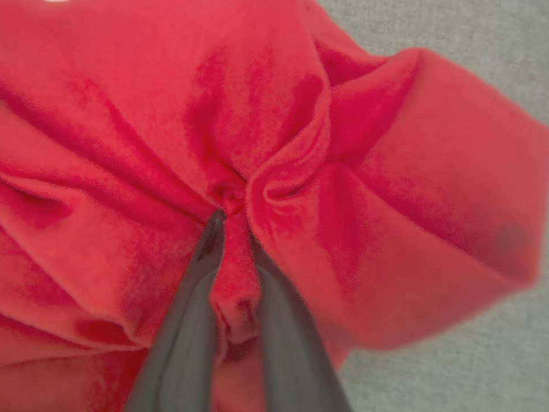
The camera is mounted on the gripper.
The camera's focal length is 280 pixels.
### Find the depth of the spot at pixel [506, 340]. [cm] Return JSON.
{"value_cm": 11.7}

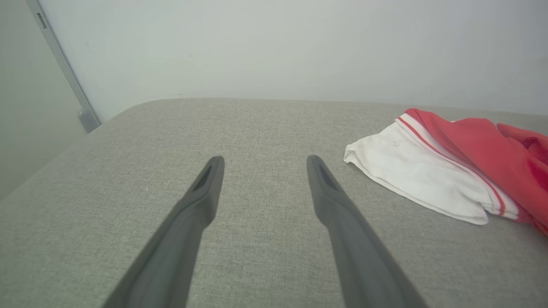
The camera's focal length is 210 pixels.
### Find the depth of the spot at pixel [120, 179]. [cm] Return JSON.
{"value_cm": 23.1}

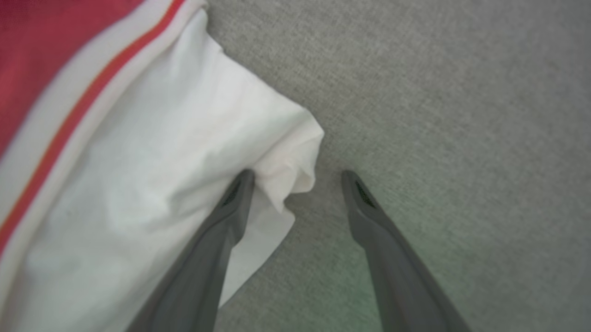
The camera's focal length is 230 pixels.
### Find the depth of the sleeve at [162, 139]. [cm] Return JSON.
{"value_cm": 9.0}

